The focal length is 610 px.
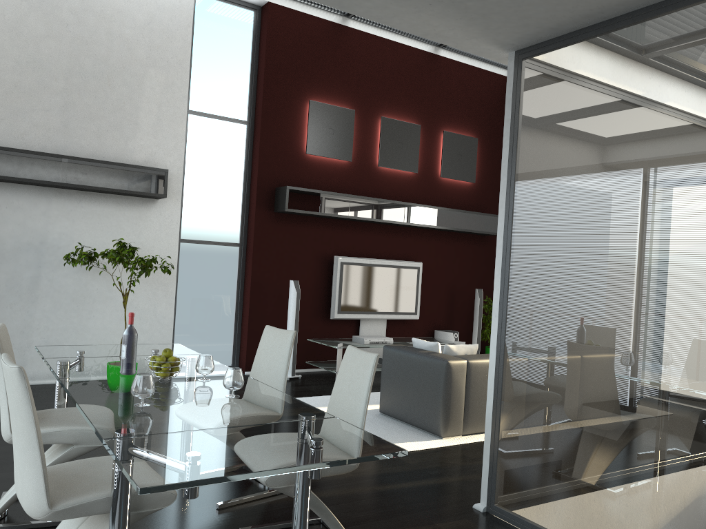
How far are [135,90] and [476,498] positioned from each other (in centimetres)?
532

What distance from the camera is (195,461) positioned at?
76.1 inches

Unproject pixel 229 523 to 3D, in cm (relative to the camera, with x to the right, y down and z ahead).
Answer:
(-65, 135, 319)

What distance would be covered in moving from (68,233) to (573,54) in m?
5.13

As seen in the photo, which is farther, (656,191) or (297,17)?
(297,17)

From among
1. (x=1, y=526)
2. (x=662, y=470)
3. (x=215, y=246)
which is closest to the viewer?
(x=662, y=470)

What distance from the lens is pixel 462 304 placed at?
9218mm

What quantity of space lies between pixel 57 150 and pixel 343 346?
3702 mm

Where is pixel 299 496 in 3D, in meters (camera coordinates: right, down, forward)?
(-0.23, 0.99, 2.60)

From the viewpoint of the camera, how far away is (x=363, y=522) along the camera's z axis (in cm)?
331

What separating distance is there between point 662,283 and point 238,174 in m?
5.58

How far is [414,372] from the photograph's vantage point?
532cm

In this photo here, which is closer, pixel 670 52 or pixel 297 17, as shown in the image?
pixel 670 52

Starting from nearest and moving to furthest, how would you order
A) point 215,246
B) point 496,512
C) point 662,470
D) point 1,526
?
point 662,470, point 1,526, point 496,512, point 215,246

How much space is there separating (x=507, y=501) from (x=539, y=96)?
7.47ft

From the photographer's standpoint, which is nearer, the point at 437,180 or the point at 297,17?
the point at 297,17

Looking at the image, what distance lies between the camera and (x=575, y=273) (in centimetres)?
315

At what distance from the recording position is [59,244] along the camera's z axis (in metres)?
6.21

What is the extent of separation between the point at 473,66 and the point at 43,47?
19.2 feet

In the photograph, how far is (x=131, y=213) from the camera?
6.58 metres

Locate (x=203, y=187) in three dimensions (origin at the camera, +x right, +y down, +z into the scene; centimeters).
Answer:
(-177, -91, 721)

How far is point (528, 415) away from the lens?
3355 millimetres

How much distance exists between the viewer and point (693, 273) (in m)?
2.65
